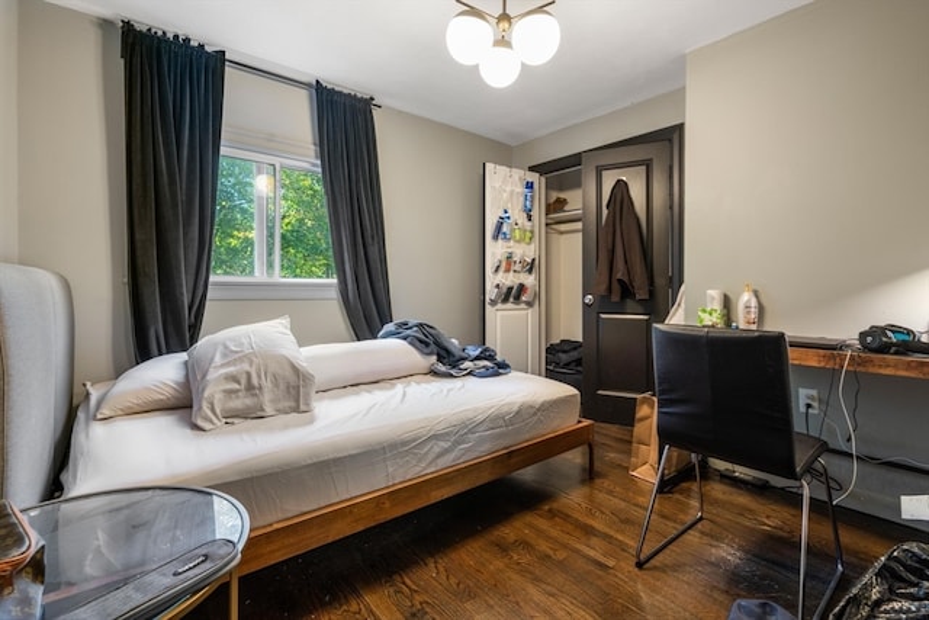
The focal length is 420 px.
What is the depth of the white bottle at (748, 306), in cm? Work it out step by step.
Endpoints: (749, 284), (746, 329)
Actual size ≈ 24.7 cm
Apparent size = √((749 − 746)² + (329 − 284)²) = 45 px
Depth = focal length × actual size / apparent size = 420 × 24.7 / 45 = 230.5 cm
